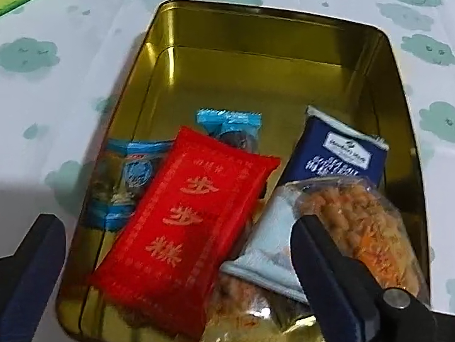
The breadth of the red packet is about 5.2 centimetres.
